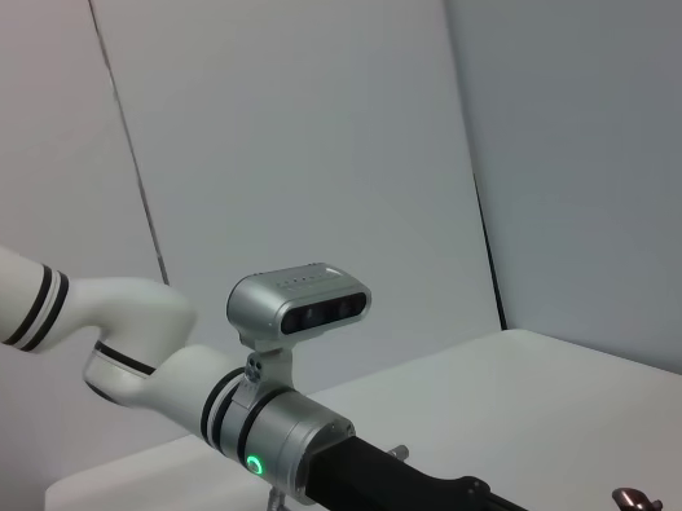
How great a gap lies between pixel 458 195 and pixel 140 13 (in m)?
0.431

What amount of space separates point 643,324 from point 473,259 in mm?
259

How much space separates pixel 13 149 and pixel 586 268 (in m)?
0.614

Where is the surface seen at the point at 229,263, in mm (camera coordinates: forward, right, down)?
(895, -127, 9)

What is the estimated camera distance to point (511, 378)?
852mm

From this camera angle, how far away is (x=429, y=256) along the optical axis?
3.231 ft

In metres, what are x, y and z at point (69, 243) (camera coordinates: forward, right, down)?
(0.831, -0.284, -0.012)

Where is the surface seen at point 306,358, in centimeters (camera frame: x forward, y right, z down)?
(94.1, -4.2, 12.5)

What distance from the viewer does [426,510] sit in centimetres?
43.4

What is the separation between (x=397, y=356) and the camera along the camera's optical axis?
0.984 metres

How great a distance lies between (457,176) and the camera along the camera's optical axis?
38.83 inches

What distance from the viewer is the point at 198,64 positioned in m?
0.856

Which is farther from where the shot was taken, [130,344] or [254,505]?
[254,505]

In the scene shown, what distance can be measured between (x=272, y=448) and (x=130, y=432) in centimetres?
43.0

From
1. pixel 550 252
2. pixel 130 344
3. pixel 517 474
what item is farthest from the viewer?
pixel 550 252

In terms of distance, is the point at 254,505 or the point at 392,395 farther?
the point at 392,395

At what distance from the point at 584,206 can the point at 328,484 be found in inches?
19.14

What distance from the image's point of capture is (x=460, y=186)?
99.0 centimetres

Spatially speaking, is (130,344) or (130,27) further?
(130,27)

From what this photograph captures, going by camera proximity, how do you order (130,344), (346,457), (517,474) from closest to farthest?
1. (346,457)
2. (130,344)
3. (517,474)

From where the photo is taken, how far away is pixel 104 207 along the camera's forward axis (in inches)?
33.01

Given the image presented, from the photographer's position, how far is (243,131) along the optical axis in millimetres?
882

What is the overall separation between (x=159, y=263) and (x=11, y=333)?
329mm
